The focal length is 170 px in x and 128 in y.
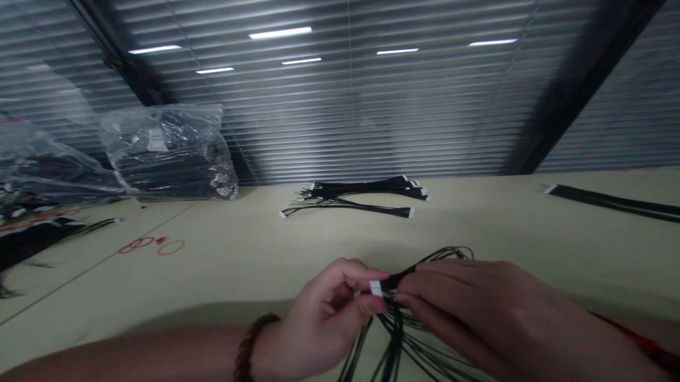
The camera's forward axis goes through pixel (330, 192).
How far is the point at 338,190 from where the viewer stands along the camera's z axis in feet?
1.65

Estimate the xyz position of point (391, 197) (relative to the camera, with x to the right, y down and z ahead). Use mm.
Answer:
(160, 17, 443)

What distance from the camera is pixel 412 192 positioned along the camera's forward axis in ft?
1.49

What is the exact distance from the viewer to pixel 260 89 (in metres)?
0.46

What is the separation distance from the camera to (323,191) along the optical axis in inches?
19.92

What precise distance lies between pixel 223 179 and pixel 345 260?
47.9 cm

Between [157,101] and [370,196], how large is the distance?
65.6cm

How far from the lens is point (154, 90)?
43.6cm

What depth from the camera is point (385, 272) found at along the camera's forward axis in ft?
0.46

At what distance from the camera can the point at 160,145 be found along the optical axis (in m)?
0.45

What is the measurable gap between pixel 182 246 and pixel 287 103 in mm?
539

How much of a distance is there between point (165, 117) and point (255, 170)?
0.28m

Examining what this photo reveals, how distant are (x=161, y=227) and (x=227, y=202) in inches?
6.10

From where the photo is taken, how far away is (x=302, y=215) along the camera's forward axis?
400mm

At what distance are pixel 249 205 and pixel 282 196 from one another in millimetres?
93

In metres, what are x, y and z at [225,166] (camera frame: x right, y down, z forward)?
(-0.300, -0.099, 0.480)

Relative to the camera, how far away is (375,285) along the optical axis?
14.2 cm

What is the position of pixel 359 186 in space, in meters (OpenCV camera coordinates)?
(0.088, -0.026, 0.518)
